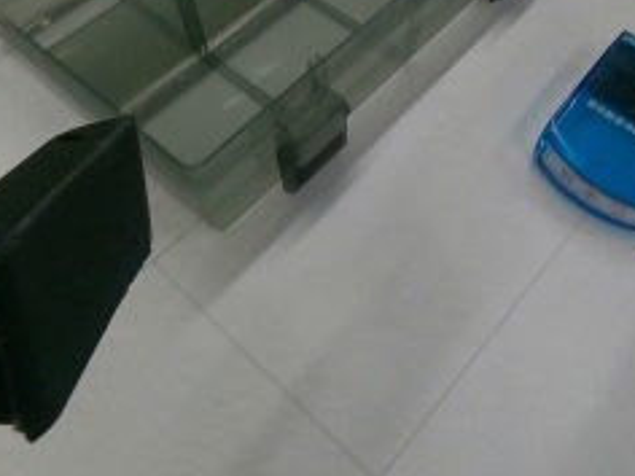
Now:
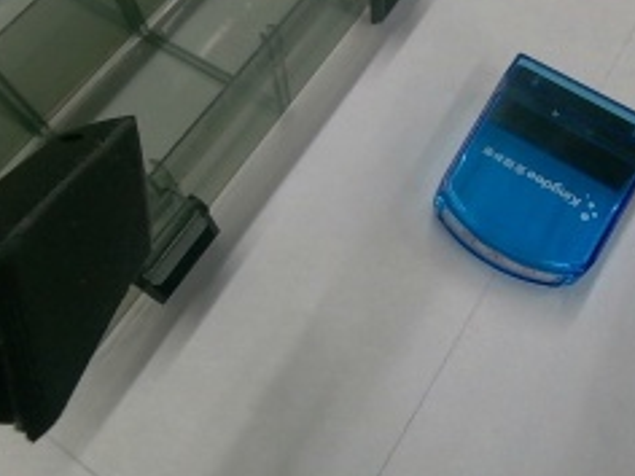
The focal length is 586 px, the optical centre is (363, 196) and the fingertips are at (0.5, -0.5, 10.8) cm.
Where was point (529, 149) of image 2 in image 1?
[628, 106]
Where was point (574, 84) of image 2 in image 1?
out of view
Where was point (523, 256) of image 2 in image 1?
[618, 194]
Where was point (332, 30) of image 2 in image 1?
[453, 3]
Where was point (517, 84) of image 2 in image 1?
[621, 55]
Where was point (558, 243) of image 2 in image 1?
out of view
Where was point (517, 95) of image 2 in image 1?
[620, 63]
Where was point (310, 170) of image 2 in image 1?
[426, 111]
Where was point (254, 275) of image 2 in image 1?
[372, 186]
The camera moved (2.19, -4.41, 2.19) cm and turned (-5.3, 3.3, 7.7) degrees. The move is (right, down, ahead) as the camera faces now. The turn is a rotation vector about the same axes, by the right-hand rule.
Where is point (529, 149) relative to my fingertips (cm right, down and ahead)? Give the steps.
In image 1: (628, 106)
Lens distortion: small
With the camera's turn undone = (628, 106) rotated by (5.3, -3.3, -7.7) degrees = (576, 20)
Disparity in y = 20 - 149 = -129 px
Pixels from centre = 20 - 196 = -176 px
Depth = (focal length · move down - pixels from centre · move ahead) / disparity = (586 · (-4.41) - (-176) · 2.19) / (-129) = (-2584.26 - (-385.44)) / (-129) = -2198.82 / (-129) = 17.0 cm
Right of the camera = (x - centre x) · depth / focal length = (529 - 363) · 17.0 / 586 = 4.8 cm
Down from the camera = (y - centre y) · depth / focal length = (149 - 196) · 17.0 / 586 = -1.4 cm
Offset = (right, down, depth) - fingertips = (4.8, -1.4, 17.0) - (0.5, -0.5, 10.8) = (4.3, -0.9, 6.2) cm
Would closing now pinch that exact spot? no
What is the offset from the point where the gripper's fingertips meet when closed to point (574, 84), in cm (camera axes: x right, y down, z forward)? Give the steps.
In image 1: out of view, so can't triangulate
Depth by eye ≈ 17.9 cm
Right of the camera = (x - centre x) · depth / focal length = (574 - 363) · 17.9 / 586 = 6.4 cm
Down from the camera = (y - centre y) · depth / focal length = (84 - 196) · 17.9 / 586 = -3.4 cm
Offset = (right, down, depth) - fingertips = (6.4, -3.4, 17.9) - (0.5, -0.5, 10.8) = (5.9, -2.9, 7.1) cm
Would closing now pinch that exact spot? no
